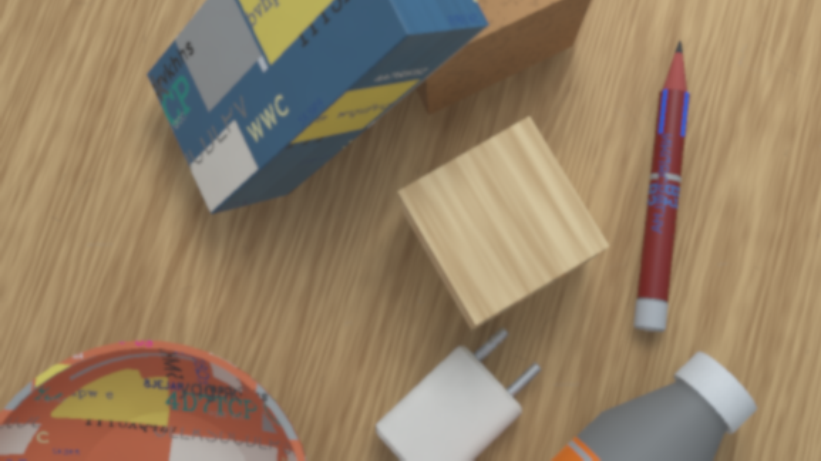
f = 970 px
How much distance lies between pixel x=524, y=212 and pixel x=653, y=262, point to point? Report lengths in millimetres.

71 millimeters

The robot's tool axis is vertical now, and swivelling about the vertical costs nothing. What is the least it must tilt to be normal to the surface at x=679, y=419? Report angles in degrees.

27 deg

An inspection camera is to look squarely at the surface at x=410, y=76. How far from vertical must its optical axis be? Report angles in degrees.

90 deg

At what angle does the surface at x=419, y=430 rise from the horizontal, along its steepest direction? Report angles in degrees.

0 deg

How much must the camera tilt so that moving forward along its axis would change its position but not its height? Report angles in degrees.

82 deg

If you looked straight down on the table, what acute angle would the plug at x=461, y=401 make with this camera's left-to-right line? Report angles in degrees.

43 deg

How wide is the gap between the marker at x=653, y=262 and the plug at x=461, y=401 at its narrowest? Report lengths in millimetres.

42 millimeters

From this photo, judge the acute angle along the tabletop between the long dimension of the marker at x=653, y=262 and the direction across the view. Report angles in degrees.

82 deg

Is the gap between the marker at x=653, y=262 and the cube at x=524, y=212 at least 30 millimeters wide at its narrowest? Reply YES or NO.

NO

